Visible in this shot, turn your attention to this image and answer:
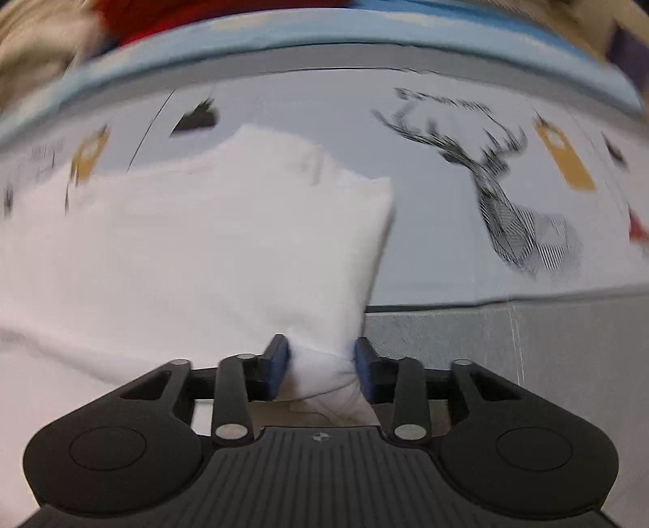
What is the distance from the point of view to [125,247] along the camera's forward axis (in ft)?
0.624

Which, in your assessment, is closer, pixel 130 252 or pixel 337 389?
pixel 337 389

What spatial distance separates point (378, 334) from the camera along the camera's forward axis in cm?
18.6

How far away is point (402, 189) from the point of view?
23.6 centimetres

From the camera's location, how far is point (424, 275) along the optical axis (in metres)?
0.202

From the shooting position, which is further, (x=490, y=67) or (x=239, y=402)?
(x=490, y=67)

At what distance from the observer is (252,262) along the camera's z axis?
0.179m

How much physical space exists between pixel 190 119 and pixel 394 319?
30.9cm

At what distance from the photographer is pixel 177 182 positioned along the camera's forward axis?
21.8cm

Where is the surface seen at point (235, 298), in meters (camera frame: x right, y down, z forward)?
(-0.050, 0.014, 0.169)

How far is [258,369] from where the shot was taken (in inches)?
3.86

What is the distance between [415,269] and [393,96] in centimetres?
22.3

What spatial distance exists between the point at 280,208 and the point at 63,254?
20.0 centimetres

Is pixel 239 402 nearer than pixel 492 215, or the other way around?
pixel 239 402

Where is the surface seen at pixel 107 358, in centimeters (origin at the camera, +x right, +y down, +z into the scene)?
(-13.5, 5.3, 15.1)

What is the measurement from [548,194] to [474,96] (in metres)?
0.169

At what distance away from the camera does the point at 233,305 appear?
0.167m

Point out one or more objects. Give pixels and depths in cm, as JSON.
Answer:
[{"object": "white cotton garment", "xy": [195, 252], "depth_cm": 18.5}]
